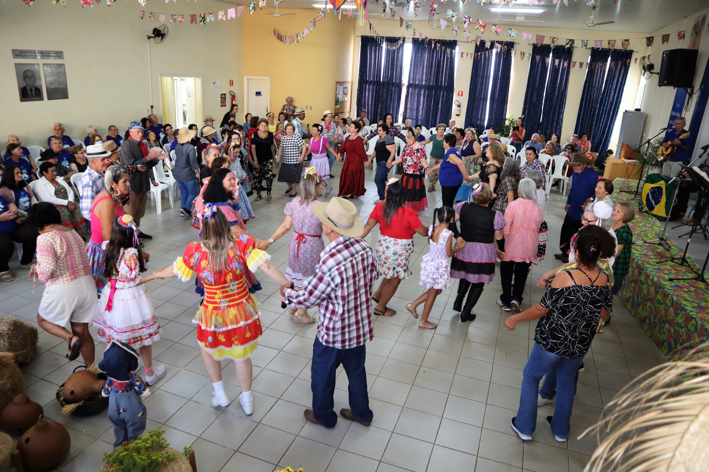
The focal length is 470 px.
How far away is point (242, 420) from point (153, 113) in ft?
29.7

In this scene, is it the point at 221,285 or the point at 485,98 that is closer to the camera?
the point at 221,285

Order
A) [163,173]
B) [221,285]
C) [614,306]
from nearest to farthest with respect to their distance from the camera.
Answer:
[221,285]
[614,306]
[163,173]

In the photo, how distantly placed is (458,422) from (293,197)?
634 centimetres

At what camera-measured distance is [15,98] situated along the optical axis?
7.79 metres

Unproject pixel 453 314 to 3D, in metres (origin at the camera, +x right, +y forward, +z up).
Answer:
(1.08, 5.22, -0.86)

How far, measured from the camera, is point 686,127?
32.0 ft

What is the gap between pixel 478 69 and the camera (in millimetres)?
16031

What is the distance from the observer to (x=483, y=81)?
52.8 ft

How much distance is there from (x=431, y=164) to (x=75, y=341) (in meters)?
8.97

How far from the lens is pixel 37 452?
2.81 meters

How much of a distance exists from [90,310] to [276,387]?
155 centimetres

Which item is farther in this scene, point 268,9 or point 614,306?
point 268,9

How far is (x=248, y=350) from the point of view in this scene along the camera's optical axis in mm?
3283

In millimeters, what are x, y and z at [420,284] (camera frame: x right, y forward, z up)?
(651, 4680, -478)

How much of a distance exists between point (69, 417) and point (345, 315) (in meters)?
2.17

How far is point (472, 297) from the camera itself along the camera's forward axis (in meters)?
4.92

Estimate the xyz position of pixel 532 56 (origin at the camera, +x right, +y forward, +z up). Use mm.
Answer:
(5771, 15430, 5840)

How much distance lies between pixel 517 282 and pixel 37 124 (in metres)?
8.26

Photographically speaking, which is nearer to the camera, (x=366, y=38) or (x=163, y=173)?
(x=163, y=173)

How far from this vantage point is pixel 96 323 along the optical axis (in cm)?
354

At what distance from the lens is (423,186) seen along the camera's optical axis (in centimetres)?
798

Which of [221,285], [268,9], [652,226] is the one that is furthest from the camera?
[268,9]
